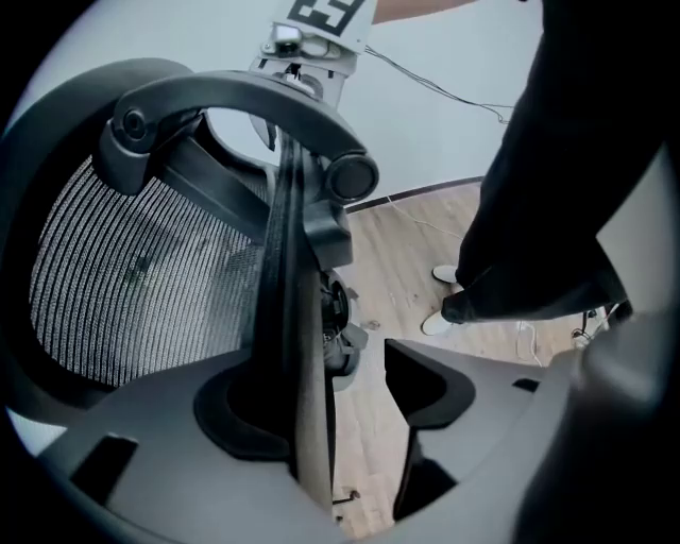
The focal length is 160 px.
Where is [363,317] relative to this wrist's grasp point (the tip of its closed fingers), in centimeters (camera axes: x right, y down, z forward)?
(14.3, 24.5, 88.1)

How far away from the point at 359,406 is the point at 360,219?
1342 mm

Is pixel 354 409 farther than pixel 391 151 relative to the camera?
No

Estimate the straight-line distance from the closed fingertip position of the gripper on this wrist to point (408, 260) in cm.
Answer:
110.0

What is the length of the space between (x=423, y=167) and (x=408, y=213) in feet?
1.36

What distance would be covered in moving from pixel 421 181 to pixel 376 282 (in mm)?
990

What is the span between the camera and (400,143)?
3.089 feet

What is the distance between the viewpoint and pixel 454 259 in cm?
103.6

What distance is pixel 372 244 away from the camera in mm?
1189

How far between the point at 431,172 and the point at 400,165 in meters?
0.34

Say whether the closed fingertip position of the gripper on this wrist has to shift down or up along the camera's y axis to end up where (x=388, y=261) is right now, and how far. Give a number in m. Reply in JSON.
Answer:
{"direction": "up", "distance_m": 0.114}

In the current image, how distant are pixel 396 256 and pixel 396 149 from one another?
2.633ft

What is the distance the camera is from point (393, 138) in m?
0.91

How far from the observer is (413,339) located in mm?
880

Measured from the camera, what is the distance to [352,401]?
798 mm

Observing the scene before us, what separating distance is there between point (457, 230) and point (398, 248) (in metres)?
0.55

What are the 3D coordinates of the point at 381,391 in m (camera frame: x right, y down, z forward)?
(0.245, 0.713, 0.793)

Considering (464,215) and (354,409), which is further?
(464,215)

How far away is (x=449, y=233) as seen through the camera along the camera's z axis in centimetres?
112.3

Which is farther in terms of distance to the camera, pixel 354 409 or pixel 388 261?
pixel 388 261

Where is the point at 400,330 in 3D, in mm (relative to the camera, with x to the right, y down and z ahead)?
(369, 374, 917)

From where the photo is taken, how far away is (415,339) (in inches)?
34.55

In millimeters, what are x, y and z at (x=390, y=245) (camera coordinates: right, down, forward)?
(377, -183, 1162)

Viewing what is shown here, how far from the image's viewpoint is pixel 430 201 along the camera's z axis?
1.26 metres
